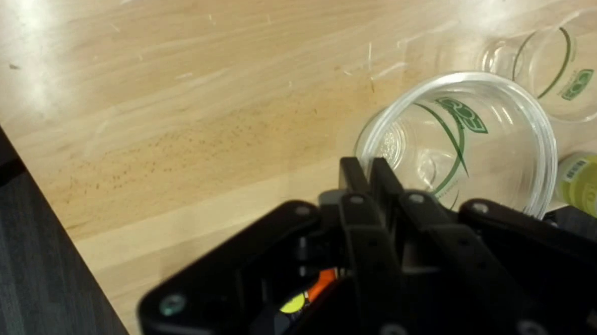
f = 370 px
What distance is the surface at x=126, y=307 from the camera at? 46.3 centimetres
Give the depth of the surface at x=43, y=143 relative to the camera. 39.3 centimetres
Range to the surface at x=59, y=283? 145.0 centimetres
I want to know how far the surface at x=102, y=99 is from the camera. 38.3 centimetres
